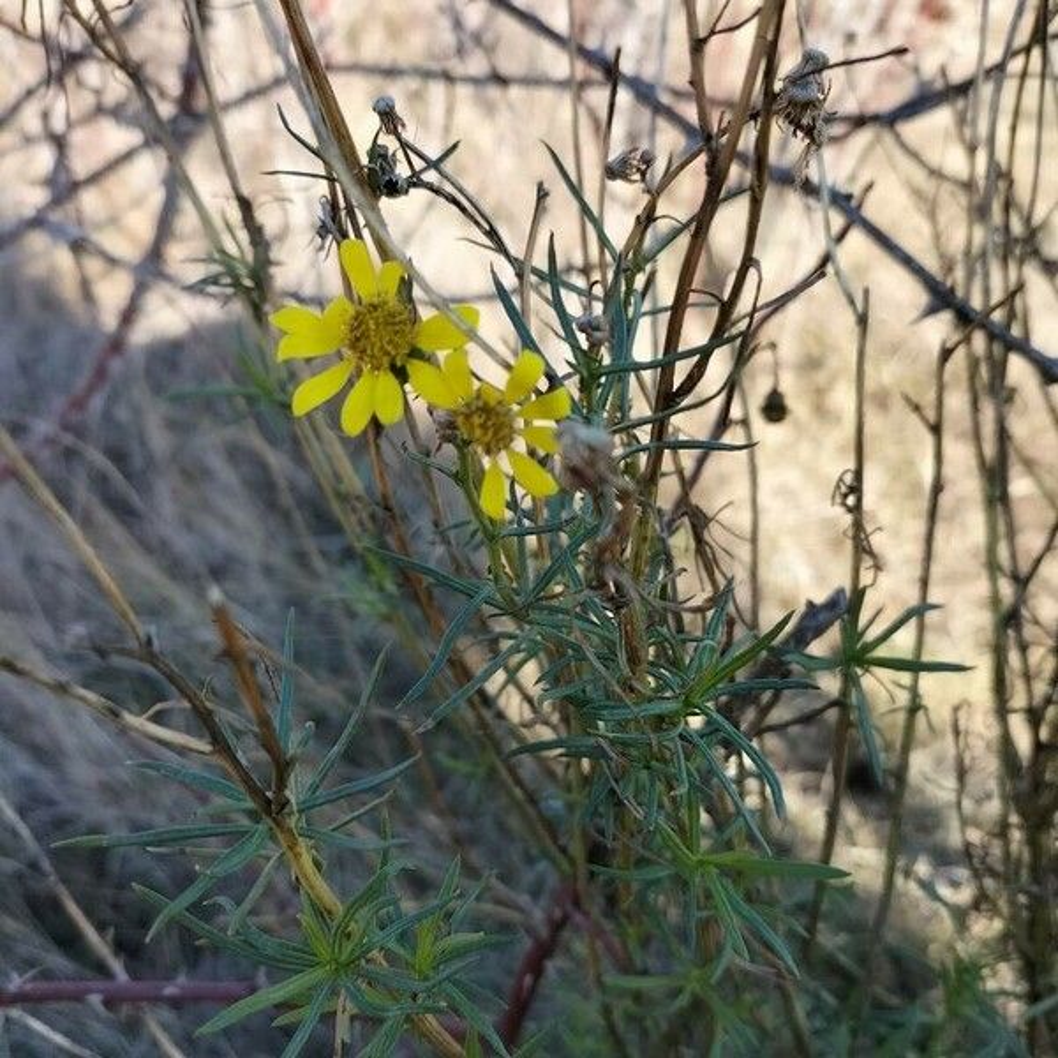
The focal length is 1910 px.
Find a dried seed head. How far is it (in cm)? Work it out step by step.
Location: (804, 106)
Opposite edges: (799, 184), (808, 48)
Size in pixels = √((808 − 799)² + (184 − 48)²) = 136 px
Actual size ≈ 1.8 cm
Depth = focal length × actual size / size in pixels = 1910 × 1.8 / 136 = 25.3 cm
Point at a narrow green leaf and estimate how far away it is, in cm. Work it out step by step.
Location: (348, 727)
Opposite edges: (309, 797), (388, 648)
Size in pixels = √((388 − 309)² + (797 − 648)²) = 169 px
Actual size ≈ 2.4 cm
Depth = focal length × actual size / size in pixels = 1910 × 2.4 / 169 = 27.1 cm
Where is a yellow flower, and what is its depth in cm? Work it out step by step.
Location: (364, 341)
Opposite edges: (291, 409), (406, 302)
Size in pixels = √((406 − 291)² + (409 − 302)²) = 157 px
Actual size ≈ 2.1 cm
Depth = focal length × actual size / size in pixels = 1910 × 2.1 / 157 = 25.5 cm
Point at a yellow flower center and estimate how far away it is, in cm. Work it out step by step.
Location: (378, 334)
Opposite edges: (358, 369), (397, 300)
Size in pixels = √((397 − 358)² + (369 − 300)²) = 79 px
Actual size ≈ 1.1 cm
Depth = focal length × actual size / size in pixels = 1910 × 1.1 / 79 = 26.6 cm
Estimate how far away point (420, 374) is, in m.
0.252
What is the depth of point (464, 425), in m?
0.246
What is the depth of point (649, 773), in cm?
28.1
